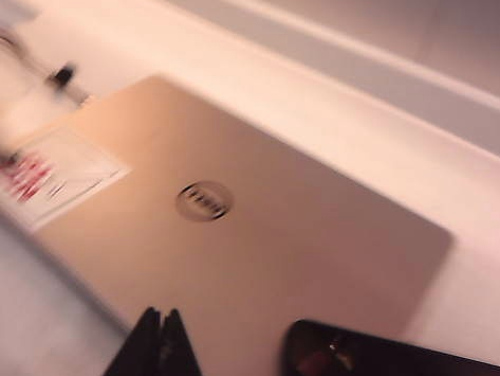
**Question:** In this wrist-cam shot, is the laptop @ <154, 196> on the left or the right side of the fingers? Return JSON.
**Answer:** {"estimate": "left"}

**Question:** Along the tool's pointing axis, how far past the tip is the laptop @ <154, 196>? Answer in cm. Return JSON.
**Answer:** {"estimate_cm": 23.2}

